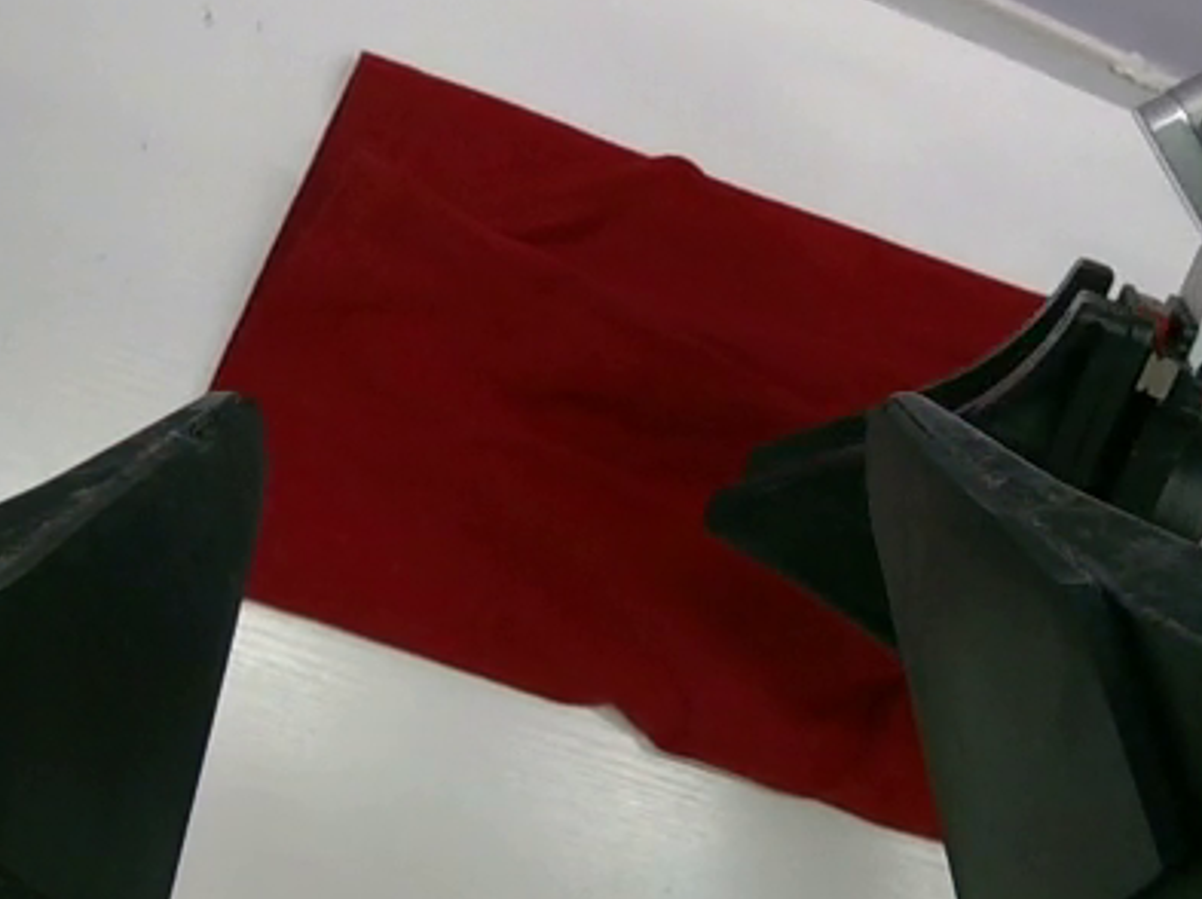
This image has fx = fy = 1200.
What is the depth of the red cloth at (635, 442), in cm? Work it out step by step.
Real size ≈ 21.3 cm
Edge pixels: (543, 694), (730, 187)
Apparent size = √((730 - 543)² + (694 - 187)²) = 540 px
Depth = focal length × real size / apparent size = 1200 × 21.3 / 540 = 47.3 cm
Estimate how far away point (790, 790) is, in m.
0.421
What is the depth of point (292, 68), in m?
0.466
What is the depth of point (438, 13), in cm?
49.2
